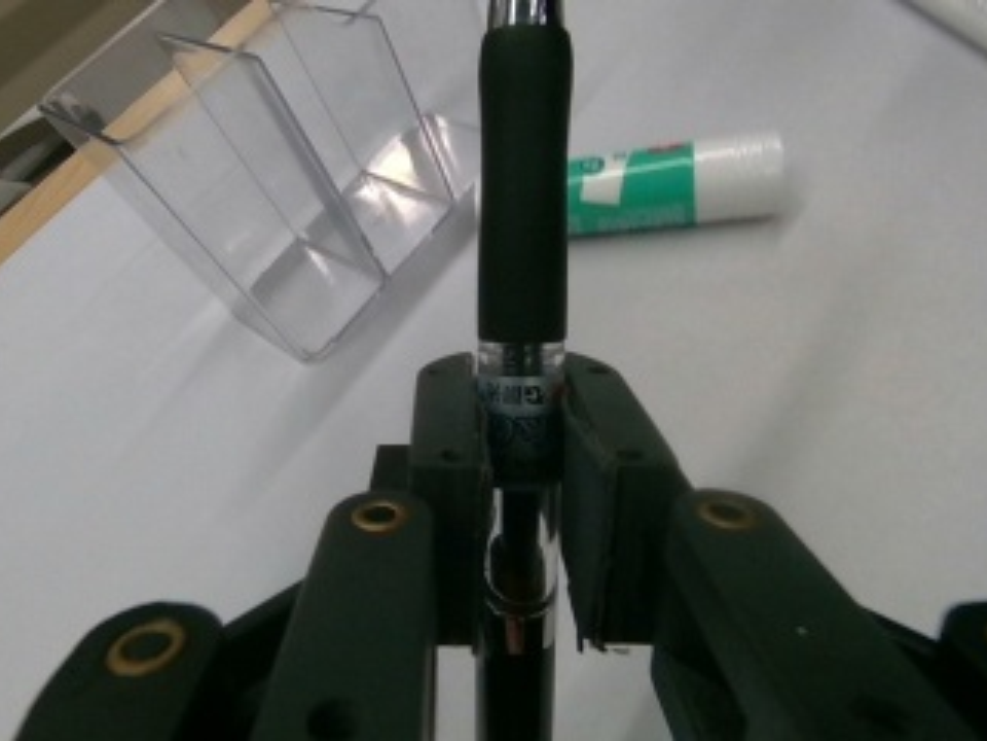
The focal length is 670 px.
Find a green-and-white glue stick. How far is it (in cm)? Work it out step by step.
Location: (701, 180)
Edge pixels: (670, 146), (679, 223)
Span in the image = √((679 - 670)² + (223 - 146)²) = 78 px
Real span ≈ 2.4 cm
Distance = focal length × real span / span in the image = 670 × 2.4 / 78 = 20.6 cm
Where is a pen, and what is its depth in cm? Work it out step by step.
Location: (525, 69)
Edge pixels: (479, 370), (563, 370)
Span in the image = 563 - 479 = 84 px
Real span ≈ 1.1 cm
Distance = focal length × real span / span in the image = 670 × 1.1 / 84 = 8.8 cm
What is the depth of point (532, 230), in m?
0.087
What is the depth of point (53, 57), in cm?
125.4
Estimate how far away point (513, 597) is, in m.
0.091
